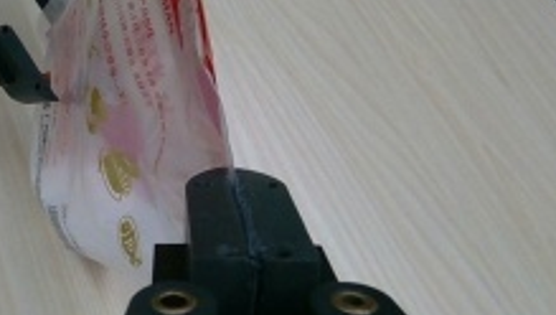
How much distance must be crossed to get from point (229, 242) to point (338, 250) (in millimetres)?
251

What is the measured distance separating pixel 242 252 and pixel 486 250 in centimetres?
31.4

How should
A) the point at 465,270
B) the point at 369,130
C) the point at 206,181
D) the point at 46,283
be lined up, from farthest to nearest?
the point at 369,130, the point at 465,270, the point at 46,283, the point at 206,181

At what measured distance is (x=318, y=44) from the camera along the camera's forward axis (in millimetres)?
407

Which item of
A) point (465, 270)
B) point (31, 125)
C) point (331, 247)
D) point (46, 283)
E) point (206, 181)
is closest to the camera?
point (206, 181)

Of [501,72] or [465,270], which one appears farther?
[501,72]

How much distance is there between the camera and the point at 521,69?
463 millimetres

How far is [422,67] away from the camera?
42.9 centimetres

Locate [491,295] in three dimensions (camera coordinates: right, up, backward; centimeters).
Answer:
(12.4, -8.3, -35.0)

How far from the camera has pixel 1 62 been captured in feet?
0.718

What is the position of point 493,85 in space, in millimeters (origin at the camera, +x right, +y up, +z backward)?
(156, 53, -444)

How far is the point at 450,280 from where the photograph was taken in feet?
1.133

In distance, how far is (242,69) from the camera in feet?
1.224

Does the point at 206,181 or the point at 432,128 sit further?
the point at 432,128

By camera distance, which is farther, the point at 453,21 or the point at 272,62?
the point at 453,21

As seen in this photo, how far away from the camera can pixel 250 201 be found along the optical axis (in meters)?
0.103

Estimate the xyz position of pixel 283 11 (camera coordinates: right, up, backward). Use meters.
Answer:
(0.002, 0.106, -0.413)

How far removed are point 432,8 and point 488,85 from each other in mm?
76

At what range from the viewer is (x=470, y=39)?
46.2 cm

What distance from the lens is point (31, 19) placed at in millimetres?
339

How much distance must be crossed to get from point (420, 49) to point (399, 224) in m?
0.151

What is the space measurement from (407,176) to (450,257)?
57mm

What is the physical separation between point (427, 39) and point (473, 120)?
7.4 cm
